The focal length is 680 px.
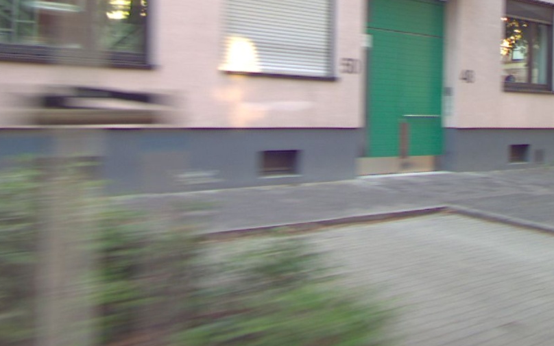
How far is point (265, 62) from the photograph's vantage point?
10254 mm

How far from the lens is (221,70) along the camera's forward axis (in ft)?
31.5

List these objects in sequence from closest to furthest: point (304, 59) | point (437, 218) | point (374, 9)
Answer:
point (437, 218) < point (304, 59) < point (374, 9)

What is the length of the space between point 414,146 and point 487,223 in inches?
170

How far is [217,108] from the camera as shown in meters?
9.63

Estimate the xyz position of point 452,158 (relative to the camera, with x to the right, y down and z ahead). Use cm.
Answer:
(340, -25, 1293)

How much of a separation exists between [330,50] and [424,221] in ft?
12.3

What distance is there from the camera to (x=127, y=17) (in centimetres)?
941

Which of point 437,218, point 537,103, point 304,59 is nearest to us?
point 437,218

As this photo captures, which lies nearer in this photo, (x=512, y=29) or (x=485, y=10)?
(x=485, y=10)

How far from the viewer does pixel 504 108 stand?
1357cm

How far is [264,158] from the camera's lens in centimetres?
1048

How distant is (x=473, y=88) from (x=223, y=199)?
6.37 m

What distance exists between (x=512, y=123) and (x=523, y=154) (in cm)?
101

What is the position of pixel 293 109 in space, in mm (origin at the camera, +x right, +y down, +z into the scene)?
(252, -946, 10433)

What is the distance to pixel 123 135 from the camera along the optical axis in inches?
351

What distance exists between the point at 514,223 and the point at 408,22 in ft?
16.6

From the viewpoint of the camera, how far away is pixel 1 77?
793 cm

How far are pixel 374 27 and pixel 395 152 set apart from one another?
2.21m

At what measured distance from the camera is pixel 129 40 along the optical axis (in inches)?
381

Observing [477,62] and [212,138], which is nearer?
[212,138]

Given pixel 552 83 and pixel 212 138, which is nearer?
pixel 212 138

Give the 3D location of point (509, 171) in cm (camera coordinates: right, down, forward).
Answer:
(458, -1, 1315)
